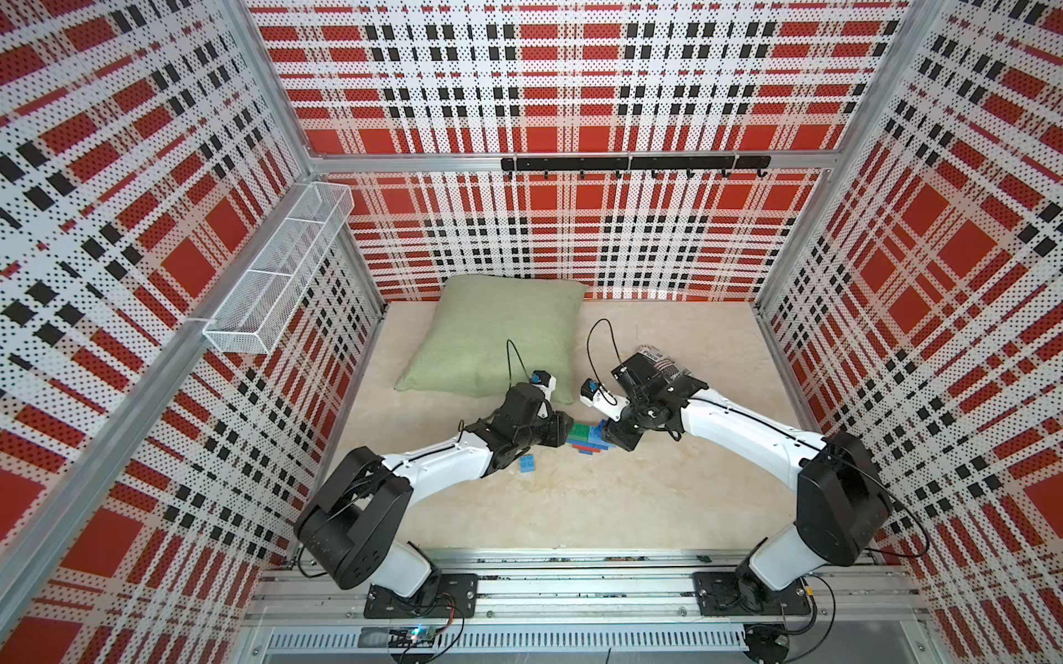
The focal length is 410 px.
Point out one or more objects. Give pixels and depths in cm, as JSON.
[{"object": "aluminium base rail", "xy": [471, 603], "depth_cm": 73.6}, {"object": "white wire mesh basket", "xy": [253, 320], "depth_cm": 69.6}]
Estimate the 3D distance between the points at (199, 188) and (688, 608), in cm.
110.0
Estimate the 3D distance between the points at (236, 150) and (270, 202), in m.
0.11
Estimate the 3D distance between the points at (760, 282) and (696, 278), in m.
0.19
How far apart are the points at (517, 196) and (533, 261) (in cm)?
21.7
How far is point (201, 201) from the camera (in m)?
0.66
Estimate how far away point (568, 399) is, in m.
0.92
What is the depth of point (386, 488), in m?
0.45
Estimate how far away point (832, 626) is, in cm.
67.6
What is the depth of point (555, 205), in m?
1.04
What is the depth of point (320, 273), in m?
1.00
